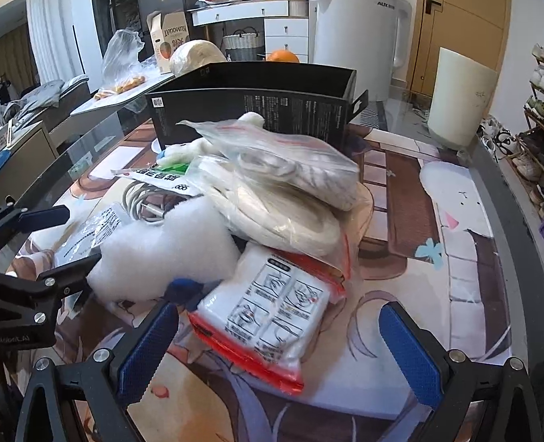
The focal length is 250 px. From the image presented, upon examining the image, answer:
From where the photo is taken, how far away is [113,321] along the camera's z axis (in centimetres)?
11.9

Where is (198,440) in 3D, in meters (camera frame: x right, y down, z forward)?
(-0.036, 0.102, 0.077)

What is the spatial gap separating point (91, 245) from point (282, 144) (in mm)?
160

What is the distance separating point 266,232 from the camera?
11.3cm

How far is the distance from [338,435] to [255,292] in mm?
82

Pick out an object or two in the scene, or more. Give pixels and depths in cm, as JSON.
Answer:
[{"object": "red-edged pack", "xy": [267, 315], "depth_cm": 10.1}]

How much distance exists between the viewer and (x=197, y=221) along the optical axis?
0.105 m

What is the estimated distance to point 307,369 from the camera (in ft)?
0.339

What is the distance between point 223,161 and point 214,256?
0.175 feet

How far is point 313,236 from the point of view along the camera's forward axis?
0.355 feet

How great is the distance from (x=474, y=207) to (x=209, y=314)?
0.240 metres

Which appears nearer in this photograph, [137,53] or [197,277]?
[197,277]

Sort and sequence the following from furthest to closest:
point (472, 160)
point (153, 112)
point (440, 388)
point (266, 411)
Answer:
point (472, 160) > point (153, 112) > point (266, 411) > point (440, 388)

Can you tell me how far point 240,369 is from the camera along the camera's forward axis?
4.11 inches

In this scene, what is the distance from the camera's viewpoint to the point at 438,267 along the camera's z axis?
0.138 m

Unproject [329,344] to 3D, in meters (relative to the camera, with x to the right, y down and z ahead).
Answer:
(0.029, 0.063, 0.111)

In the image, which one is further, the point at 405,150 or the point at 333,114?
the point at 405,150

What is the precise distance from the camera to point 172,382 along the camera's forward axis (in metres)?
0.098
